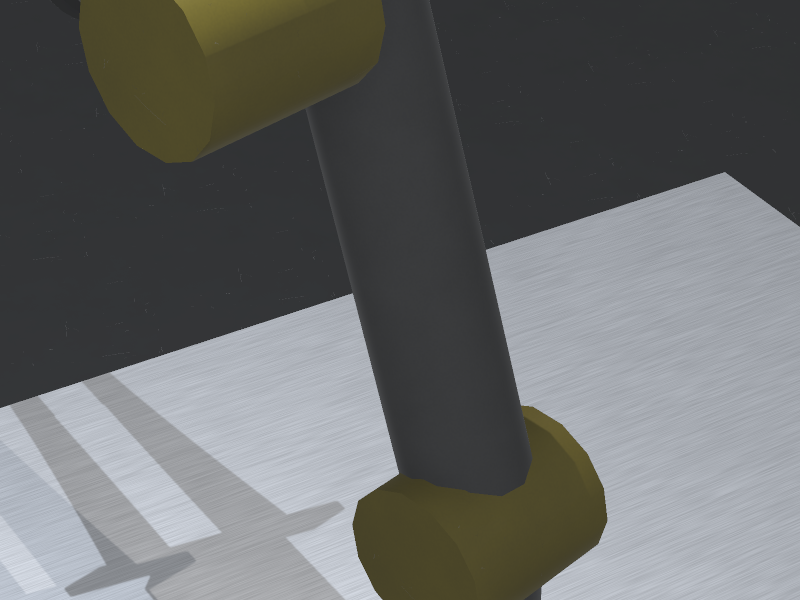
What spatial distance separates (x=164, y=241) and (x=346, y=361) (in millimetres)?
1282

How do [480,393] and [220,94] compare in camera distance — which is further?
[480,393]

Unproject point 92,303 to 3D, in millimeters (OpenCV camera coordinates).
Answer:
(-353, 4, 2155)

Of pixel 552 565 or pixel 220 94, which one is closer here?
pixel 220 94

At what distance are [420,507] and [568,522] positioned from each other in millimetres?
59

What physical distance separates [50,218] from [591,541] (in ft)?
5.585

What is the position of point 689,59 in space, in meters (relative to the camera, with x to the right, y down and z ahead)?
(0.408, -0.339, 2.645)

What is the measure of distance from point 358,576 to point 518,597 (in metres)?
0.222

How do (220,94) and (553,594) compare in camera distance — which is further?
(553,594)

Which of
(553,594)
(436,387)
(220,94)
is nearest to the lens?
(220,94)

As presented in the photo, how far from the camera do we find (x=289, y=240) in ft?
7.427

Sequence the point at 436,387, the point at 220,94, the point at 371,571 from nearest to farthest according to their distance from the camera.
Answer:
the point at 220,94
the point at 436,387
the point at 371,571

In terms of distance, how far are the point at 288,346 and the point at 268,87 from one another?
48.1cm

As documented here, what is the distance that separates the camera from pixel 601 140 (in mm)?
2461

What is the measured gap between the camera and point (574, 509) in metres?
0.666

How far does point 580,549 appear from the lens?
2.230 feet

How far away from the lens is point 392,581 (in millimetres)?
674

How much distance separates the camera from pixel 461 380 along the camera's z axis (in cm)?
63.4

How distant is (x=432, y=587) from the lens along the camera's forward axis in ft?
2.155

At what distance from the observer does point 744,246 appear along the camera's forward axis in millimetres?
1101

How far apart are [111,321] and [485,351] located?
1.532 meters

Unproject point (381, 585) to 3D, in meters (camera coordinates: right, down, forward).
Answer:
(-0.007, 0.104, 0.681)

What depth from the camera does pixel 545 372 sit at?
100.1cm
